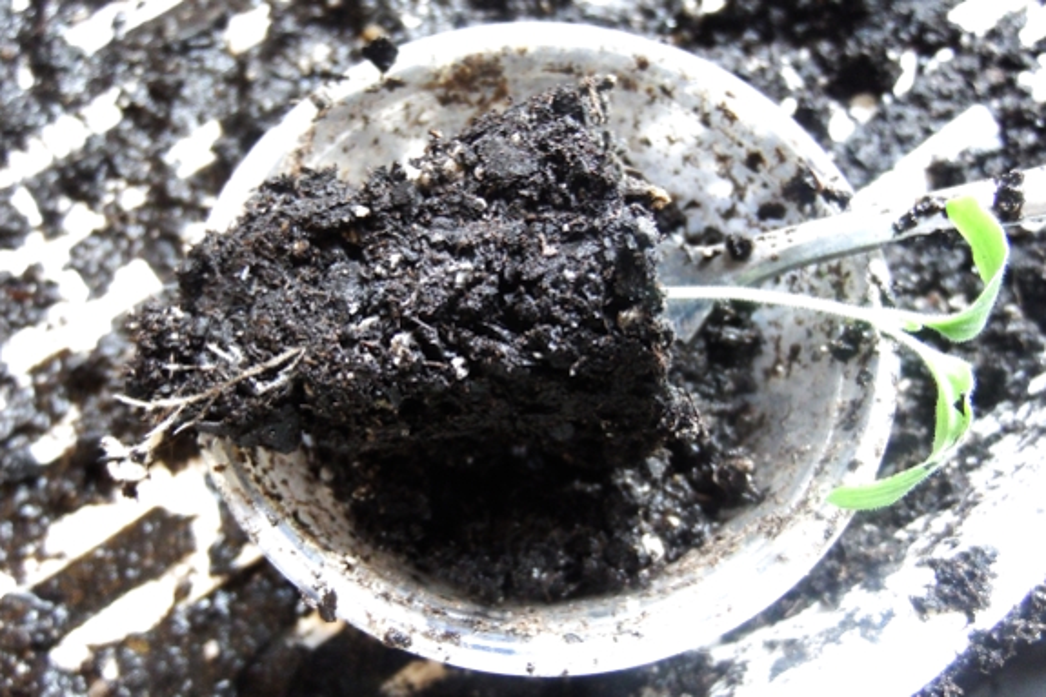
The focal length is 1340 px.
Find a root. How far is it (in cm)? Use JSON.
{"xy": [177, 408], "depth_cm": 15.6}
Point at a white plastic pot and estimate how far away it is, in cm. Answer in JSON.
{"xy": [717, 193], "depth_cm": 18.9}
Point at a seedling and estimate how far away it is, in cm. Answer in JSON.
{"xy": [901, 332], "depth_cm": 15.7}
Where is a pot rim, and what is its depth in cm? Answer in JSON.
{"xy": [584, 617], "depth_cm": 17.4}
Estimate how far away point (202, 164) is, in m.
0.212
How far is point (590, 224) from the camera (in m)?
0.154
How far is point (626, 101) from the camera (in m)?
0.188
